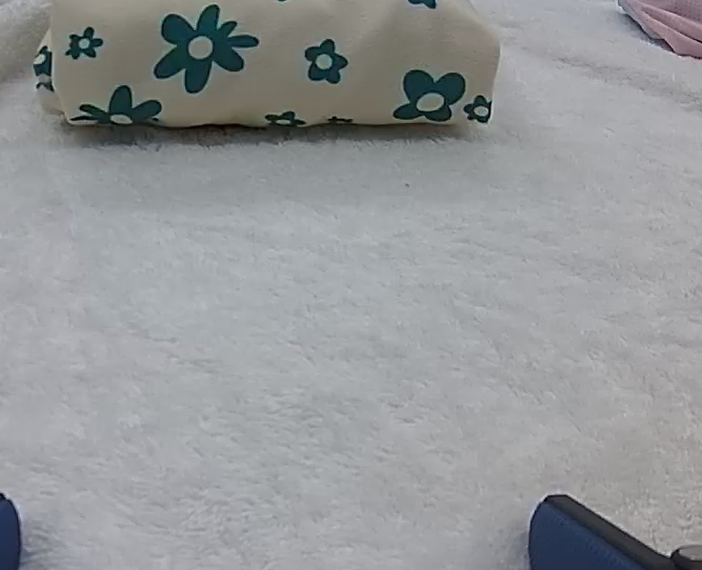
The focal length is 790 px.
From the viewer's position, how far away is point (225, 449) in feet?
0.537

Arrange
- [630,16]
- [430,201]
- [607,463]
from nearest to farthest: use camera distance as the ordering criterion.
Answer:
[607,463]
[430,201]
[630,16]

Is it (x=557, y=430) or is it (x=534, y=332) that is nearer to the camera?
(x=557, y=430)

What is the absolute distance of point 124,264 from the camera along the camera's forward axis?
215 millimetres

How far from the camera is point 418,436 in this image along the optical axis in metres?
0.171

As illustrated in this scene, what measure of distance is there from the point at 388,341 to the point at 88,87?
14.4 centimetres

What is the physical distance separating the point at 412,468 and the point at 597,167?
16.9cm

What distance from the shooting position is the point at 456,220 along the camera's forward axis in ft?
0.812

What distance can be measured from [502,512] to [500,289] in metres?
0.079

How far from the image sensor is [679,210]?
26.8 centimetres

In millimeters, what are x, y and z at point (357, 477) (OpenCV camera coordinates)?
(2, 40, 160)

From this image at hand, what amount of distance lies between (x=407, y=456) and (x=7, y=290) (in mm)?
118

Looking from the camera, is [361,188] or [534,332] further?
[361,188]

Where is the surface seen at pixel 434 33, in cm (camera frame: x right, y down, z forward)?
(3.0, -8.9, 26.8)

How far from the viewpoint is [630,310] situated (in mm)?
216

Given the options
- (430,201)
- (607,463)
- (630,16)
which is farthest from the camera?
(630,16)

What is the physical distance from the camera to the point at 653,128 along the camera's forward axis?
1.071 ft

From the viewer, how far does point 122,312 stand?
0.198m

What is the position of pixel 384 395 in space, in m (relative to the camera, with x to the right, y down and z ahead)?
(0.008, 0.025, 0.181)

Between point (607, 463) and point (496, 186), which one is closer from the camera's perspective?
point (607, 463)

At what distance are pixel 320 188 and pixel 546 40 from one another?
21.5 cm

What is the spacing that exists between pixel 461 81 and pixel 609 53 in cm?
16.3

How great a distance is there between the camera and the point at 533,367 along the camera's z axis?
0.193 m
